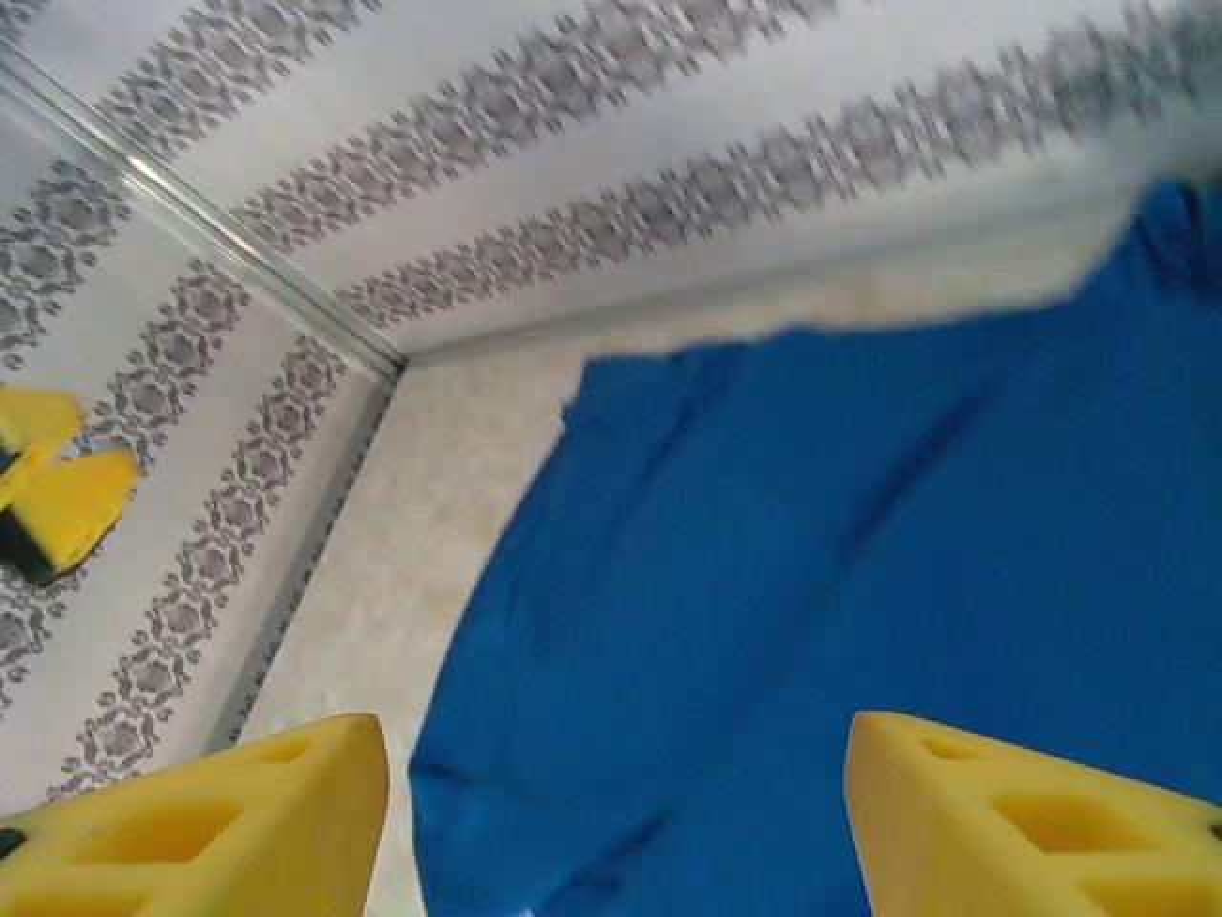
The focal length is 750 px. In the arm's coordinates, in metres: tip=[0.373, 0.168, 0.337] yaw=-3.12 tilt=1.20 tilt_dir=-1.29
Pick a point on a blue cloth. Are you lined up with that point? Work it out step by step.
Blue cloth: pixel (778, 535)
Where the gripper would land, going straight down: below the image
Gap right in the image ≈ -0.081 m
Gap up in the image ≈ 0.223 m
Image right, in the arm's axes = (cos(yaw), sin(yaw)) = (cos(-3.12), sin(-3.12)) = (-1.000, -0.022)
Image up, in the arm's axes = (-sin(yaw), cos(yaw)) = (0.022, -1.000)
Move = gap right × image right + gap up × image up = -0.081 × (-1.000, -0.022) + 0.223 × (0.022, -1.000) = (0.086, -0.221) m
Target = tip + move = (0.373, 0.168) + (0.086, -0.221) = (0.459, -0.053) m
Distance to move = √(0.086² + (-0.221)²) = 0.237 m
Lined up (within 0.02 m)? 0.237 ≥ 0.02, so no
